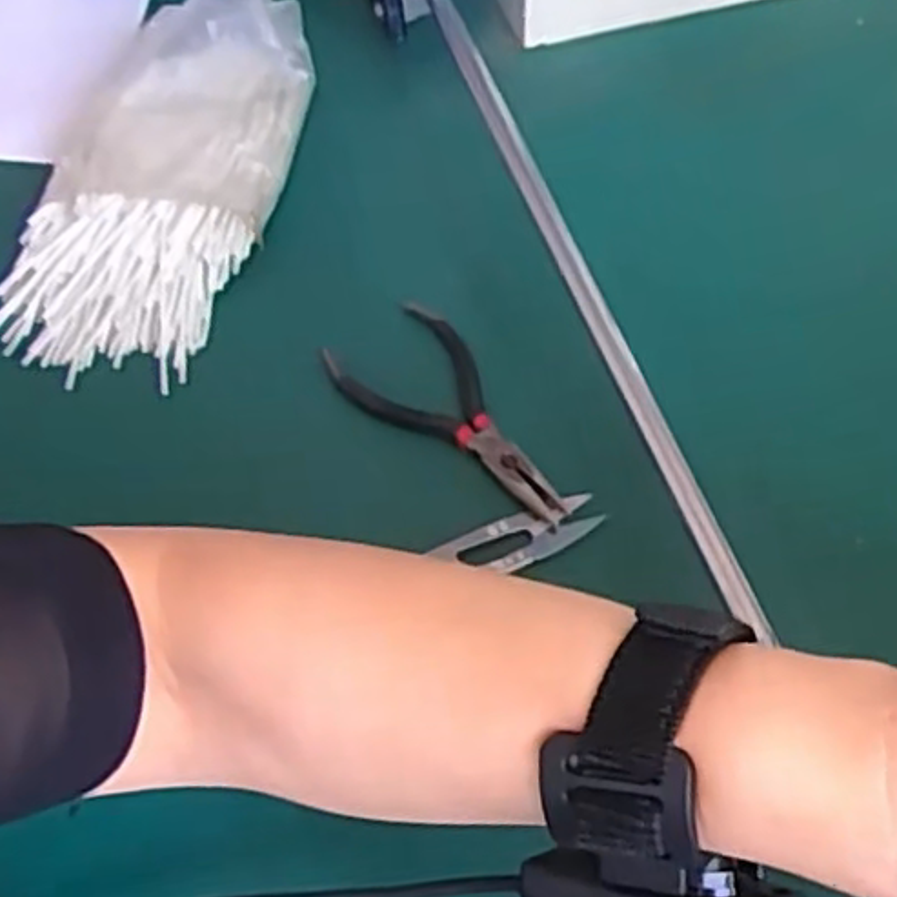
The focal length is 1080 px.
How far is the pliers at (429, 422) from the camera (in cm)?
45.7
